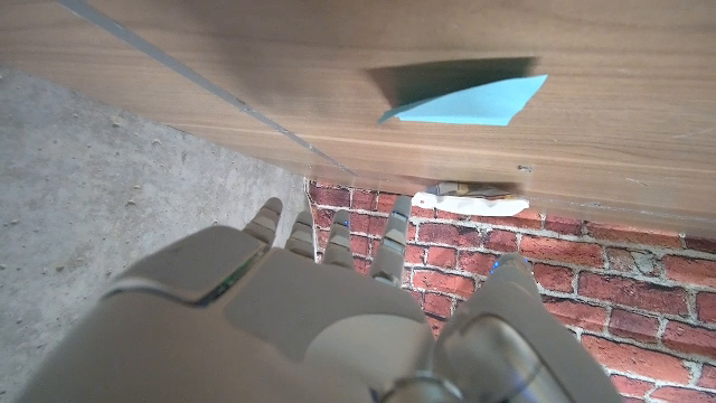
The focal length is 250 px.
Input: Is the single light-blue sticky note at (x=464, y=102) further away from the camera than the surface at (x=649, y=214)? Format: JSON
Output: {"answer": false}
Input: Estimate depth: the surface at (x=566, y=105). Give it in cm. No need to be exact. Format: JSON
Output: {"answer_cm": 13}
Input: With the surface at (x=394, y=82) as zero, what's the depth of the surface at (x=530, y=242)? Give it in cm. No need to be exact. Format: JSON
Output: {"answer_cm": 54}
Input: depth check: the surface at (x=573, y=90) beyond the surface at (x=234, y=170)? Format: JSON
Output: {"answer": false}
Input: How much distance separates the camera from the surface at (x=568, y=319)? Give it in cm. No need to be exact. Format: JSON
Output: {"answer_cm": 61}
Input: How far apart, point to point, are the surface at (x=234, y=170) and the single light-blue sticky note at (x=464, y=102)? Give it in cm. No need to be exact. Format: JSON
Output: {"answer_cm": 49}
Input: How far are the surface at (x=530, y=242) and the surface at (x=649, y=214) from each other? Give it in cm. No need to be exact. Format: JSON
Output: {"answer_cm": 29}
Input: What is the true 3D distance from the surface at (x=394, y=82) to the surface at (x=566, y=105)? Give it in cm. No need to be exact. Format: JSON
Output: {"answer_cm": 9}
